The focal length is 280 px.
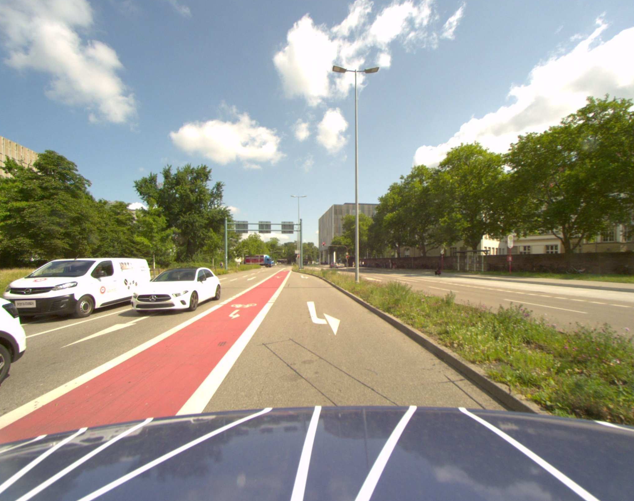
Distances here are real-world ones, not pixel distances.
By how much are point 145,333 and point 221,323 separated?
1820 millimetres

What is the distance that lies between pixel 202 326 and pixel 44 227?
25.0m

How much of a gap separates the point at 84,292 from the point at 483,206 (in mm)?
39146

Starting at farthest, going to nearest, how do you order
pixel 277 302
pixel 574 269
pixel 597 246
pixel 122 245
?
pixel 597 246, pixel 122 245, pixel 574 269, pixel 277 302

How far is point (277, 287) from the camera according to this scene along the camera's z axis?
1787cm

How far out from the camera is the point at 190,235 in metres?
48.6

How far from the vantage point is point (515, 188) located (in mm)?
32424

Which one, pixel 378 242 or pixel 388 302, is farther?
pixel 378 242

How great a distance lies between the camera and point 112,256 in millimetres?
37688

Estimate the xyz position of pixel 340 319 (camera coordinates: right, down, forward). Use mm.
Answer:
(640, 1897, 7625)

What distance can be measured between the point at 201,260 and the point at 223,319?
138ft

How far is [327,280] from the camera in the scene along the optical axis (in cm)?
2107

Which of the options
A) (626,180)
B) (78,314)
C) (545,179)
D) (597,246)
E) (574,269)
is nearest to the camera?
(78,314)

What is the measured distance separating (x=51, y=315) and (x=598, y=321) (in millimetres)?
14158

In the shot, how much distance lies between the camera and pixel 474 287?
55.1 feet

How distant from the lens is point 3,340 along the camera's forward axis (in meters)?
3.63

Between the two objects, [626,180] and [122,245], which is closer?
[626,180]

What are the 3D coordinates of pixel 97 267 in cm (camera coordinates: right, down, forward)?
(-731, 58, 939)

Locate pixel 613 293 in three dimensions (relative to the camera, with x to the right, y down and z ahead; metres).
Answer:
(14.19, 2.07, 13.25)

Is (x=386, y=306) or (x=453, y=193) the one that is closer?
(x=386, y=306)

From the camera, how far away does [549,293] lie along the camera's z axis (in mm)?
14135

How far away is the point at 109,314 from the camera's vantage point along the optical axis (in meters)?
9.85

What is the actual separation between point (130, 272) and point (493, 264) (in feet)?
135
